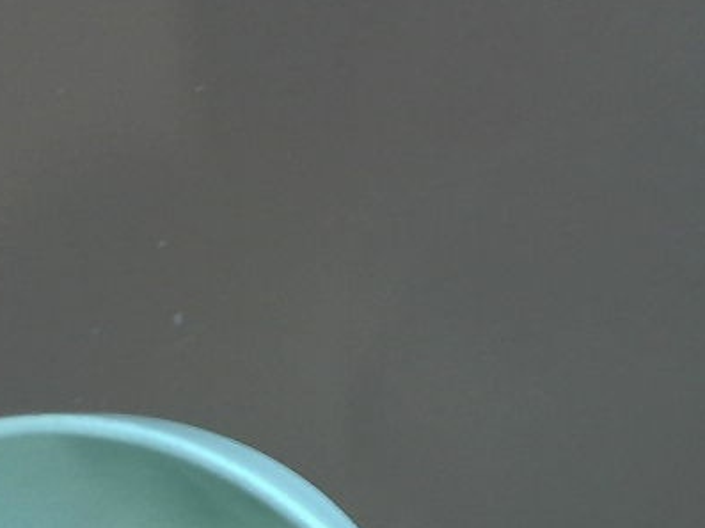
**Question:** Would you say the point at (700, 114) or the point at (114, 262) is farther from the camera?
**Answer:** The point at (114, 262).

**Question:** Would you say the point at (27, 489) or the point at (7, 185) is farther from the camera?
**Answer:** The point at (7, 185).

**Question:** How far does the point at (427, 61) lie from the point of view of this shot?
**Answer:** Around 8.1 inches.

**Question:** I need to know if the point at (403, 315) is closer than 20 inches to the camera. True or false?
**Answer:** True.

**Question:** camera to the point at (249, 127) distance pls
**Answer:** Around 8.6 inches.

